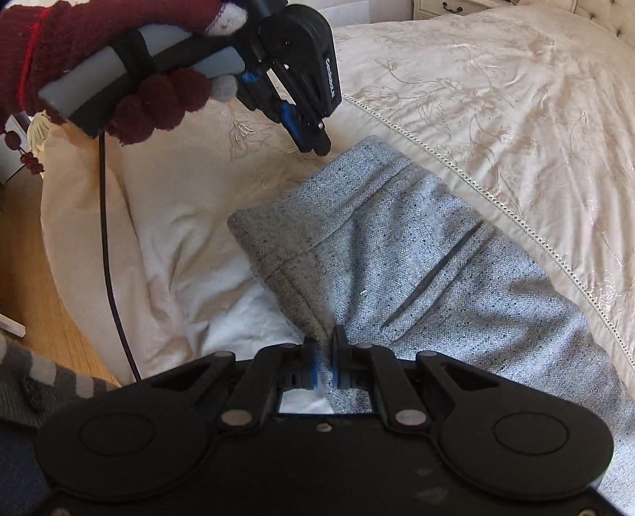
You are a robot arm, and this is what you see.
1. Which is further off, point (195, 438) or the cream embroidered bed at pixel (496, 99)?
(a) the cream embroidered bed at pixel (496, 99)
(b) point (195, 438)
a
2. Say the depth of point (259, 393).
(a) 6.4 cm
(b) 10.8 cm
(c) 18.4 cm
a
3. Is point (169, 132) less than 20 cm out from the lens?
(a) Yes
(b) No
b
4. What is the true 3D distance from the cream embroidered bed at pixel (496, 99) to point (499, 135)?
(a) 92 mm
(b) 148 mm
a
